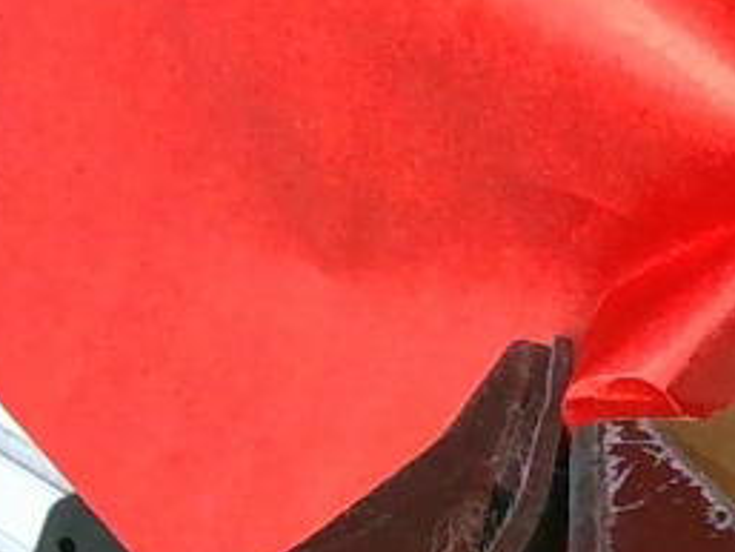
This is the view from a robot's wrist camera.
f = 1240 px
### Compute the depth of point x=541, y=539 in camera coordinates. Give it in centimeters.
8.9 cm

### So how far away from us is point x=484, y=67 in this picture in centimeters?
17.0 cm

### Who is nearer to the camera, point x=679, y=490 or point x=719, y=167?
point x=679, y=490

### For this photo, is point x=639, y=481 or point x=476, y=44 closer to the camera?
point x=639, y=481

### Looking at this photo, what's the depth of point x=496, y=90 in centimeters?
16.9 cm

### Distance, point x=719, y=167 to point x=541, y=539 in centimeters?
8.3 cm

